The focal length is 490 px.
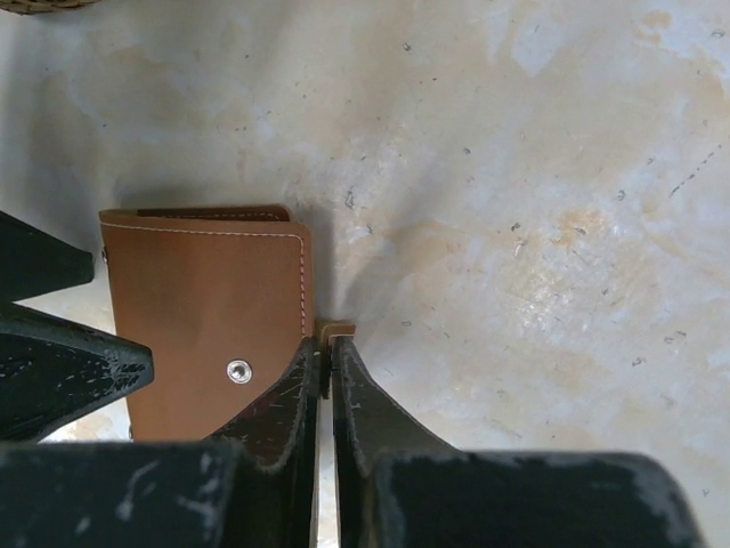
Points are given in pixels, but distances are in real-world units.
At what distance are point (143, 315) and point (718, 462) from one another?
20.5cm

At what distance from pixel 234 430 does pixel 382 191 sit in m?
0.102

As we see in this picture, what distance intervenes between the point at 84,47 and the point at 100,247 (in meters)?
0.071

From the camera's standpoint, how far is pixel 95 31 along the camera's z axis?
6.38 inches

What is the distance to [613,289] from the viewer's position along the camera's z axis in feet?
0.523

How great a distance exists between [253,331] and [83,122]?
0.097 metres

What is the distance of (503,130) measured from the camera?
5.97 inches

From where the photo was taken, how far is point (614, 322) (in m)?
0.162

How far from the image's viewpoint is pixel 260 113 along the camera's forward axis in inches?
6.35

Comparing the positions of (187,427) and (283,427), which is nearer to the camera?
(283,427)

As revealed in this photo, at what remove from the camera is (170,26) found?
0.519ft

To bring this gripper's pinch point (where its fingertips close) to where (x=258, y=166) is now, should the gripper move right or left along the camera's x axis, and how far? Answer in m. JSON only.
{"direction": "left", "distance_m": 0.025}

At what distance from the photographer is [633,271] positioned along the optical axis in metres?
0.157

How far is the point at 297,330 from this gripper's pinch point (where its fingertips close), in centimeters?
2.0

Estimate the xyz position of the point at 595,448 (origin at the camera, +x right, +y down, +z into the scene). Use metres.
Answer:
(0.081, 0.061, 0.175)

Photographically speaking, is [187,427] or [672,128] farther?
[187,427]

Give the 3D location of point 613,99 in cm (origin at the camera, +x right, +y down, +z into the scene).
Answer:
(7.1, -5.0, 14.5)

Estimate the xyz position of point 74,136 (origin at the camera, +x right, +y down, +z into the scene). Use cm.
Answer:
(-10.6, -5.0, 17.4)

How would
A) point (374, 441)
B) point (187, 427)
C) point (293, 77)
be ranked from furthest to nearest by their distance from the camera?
point (187, 427) → point (293, 77) → point (374, 441)

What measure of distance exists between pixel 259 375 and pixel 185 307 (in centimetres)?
3.5

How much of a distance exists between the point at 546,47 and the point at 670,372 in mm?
110

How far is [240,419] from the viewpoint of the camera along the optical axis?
84mm

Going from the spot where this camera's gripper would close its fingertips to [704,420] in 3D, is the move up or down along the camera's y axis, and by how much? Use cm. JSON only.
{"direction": "down", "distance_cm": 2.7}

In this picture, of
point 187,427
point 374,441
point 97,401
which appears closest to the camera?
point 374,441

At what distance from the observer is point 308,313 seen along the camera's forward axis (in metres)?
0.162

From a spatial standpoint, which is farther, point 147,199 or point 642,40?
point 147,199

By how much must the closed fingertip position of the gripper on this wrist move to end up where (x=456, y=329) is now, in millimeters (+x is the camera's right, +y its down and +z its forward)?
(42, -2, 23)
